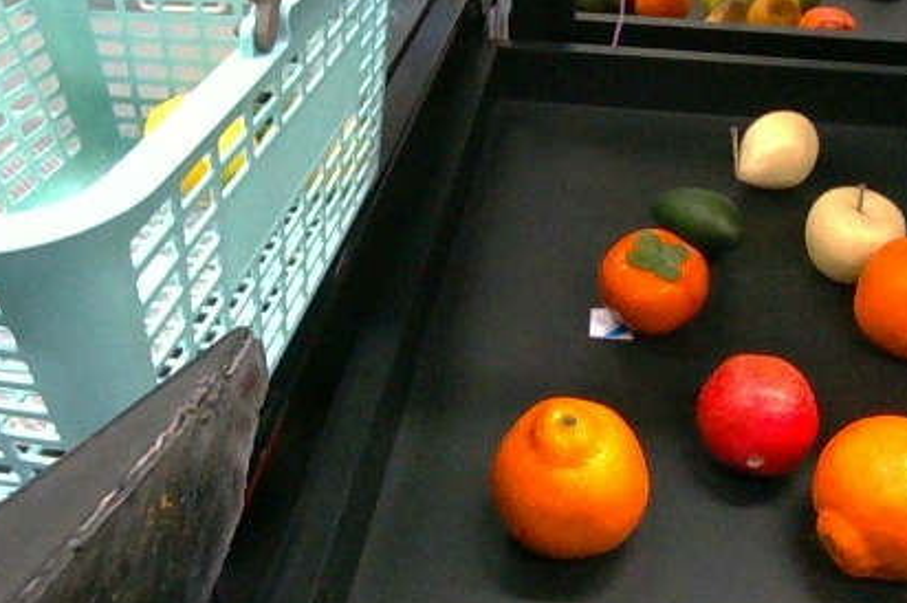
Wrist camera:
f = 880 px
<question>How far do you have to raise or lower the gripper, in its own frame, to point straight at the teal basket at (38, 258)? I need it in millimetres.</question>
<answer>down: 57 mm</answer>
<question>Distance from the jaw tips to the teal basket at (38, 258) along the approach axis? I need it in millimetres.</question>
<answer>103 mm</answer>
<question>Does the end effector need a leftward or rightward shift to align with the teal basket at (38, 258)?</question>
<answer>left</answer>
